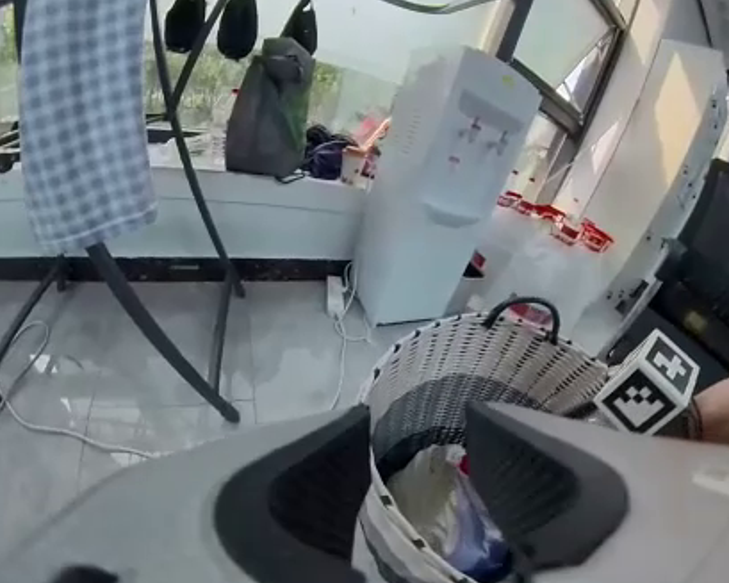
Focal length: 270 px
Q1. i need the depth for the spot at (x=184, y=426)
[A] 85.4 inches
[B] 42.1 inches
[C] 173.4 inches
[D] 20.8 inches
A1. D

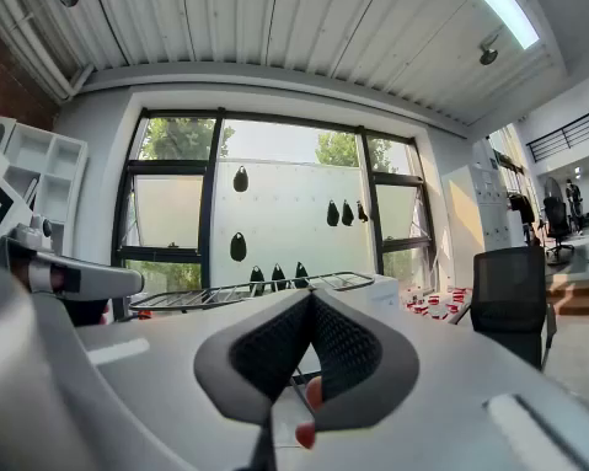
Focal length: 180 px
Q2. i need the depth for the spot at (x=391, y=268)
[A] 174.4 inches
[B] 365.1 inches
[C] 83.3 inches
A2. C

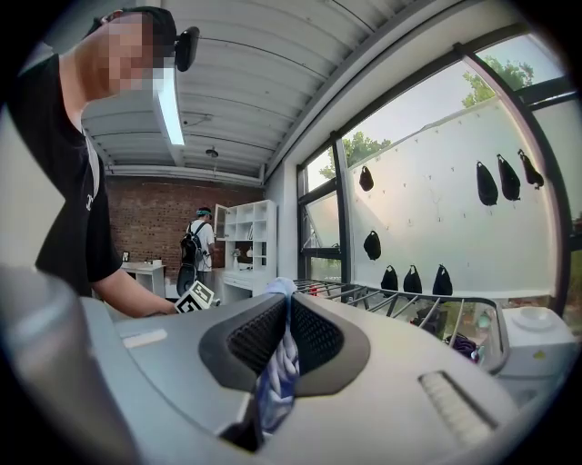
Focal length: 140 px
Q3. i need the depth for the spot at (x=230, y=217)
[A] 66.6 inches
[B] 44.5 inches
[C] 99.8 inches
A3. C

